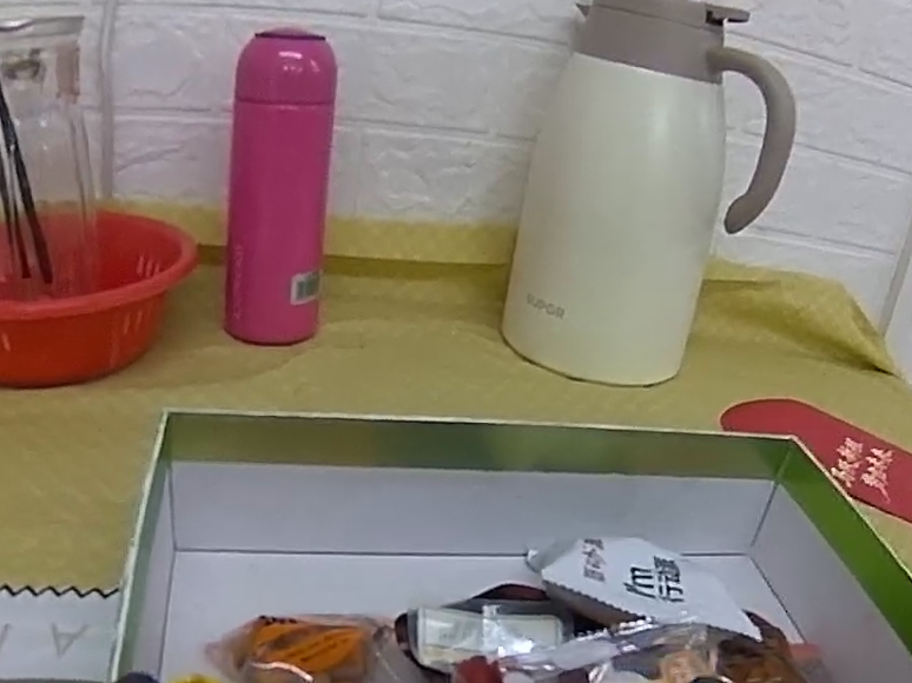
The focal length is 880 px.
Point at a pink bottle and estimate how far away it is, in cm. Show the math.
Location: (281, 186)
Endpoints: (226, 182), (329, 190)
Apparent size = √((329 − 226)² + (190 − 182)²) = 103 px
Physical size ≈ 6.4 cm
Distance from the camera = focal length × physical size / apparent size = 880 × 6.4 / 103 = 54.7 cm
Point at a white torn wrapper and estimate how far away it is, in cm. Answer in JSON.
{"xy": [628, 581], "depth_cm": 30.7}
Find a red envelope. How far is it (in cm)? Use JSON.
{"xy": [893, 481], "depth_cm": 50.8}
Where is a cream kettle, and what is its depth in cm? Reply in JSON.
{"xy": [634, 198], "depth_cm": 51.4}
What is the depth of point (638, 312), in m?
0.550
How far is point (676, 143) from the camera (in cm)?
49.8
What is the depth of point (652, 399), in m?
0.568
